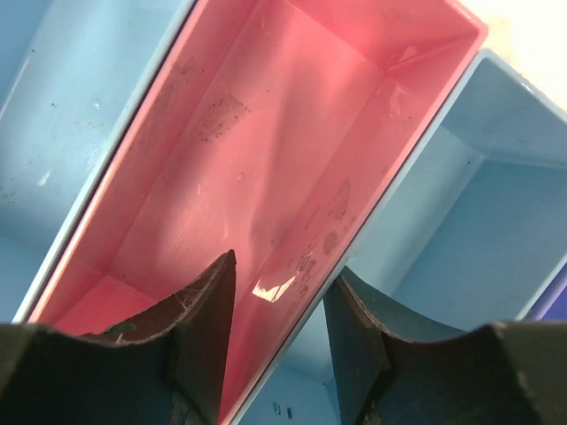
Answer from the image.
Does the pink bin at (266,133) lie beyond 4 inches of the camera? Yep
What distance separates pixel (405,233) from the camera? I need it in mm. About 190 millimeters
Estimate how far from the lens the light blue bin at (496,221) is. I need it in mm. About 172 millimeters
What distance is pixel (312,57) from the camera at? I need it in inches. About 6.3 inches
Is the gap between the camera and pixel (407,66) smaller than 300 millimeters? Yep
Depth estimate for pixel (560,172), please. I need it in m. About 0.153 meters
